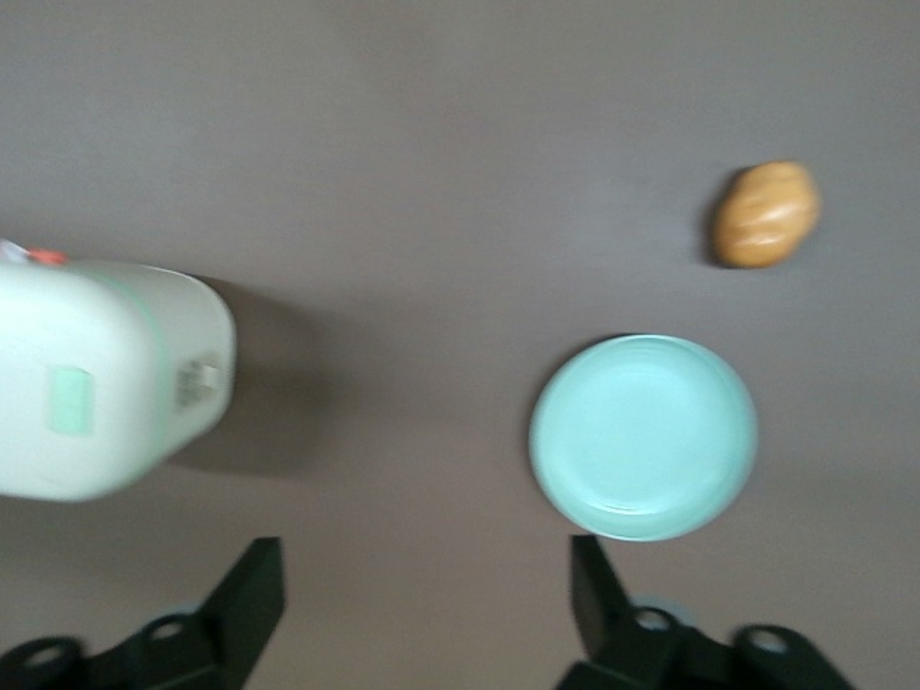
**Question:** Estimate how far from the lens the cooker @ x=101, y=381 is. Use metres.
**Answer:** 0.356 m

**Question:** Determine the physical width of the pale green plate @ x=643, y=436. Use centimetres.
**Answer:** 21.8 cm

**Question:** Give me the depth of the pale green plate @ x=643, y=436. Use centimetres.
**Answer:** 52.3 cm

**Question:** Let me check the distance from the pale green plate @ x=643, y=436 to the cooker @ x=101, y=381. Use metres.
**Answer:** 0.441 m

